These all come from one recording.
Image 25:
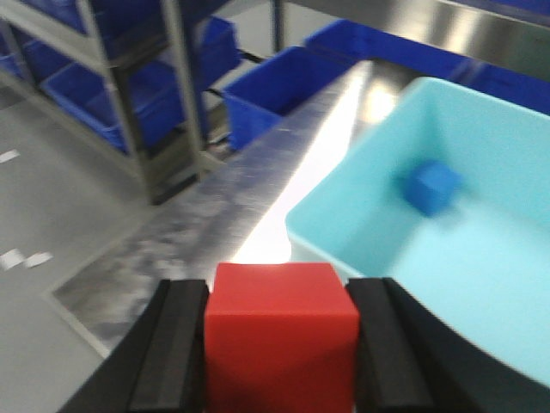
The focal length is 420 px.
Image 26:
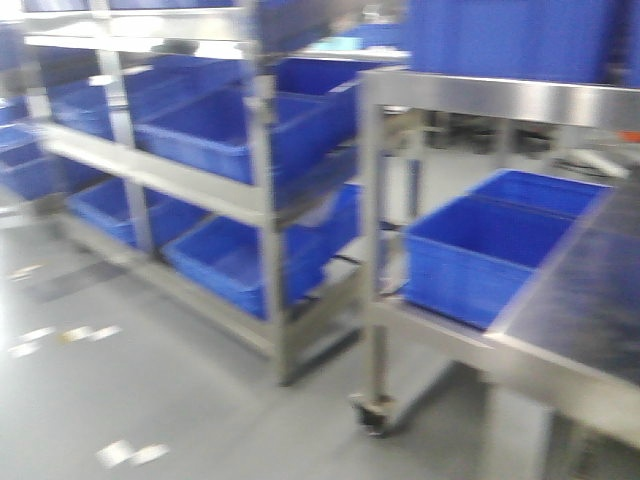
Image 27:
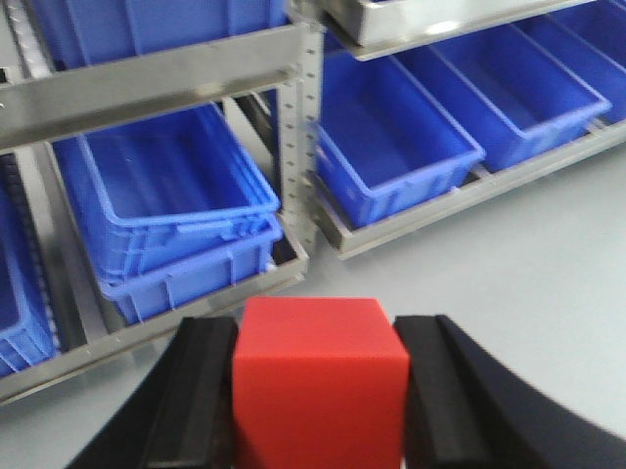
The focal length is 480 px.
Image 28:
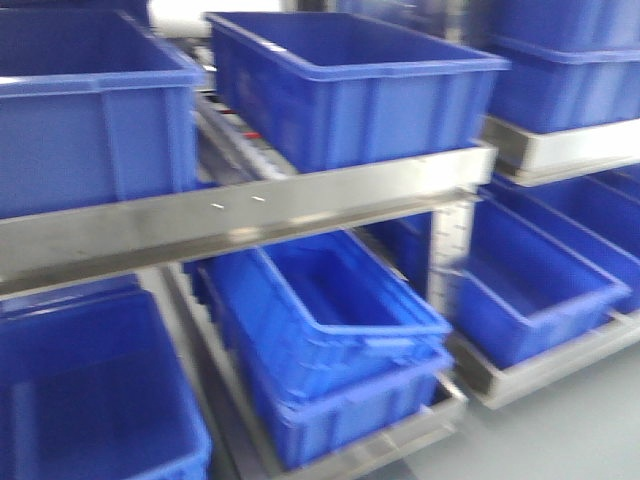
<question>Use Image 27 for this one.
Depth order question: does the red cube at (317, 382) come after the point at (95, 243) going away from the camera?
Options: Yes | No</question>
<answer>No</answer>
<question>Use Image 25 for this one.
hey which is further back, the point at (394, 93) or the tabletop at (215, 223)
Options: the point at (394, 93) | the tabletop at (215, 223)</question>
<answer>the point at (394, 93)</answer>
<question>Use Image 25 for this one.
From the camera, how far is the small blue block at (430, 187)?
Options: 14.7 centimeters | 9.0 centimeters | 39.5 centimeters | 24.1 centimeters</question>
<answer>39.5 centimeters</answer>
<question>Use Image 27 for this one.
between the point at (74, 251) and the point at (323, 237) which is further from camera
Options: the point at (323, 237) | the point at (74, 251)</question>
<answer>the point at (323, 237)</answer>
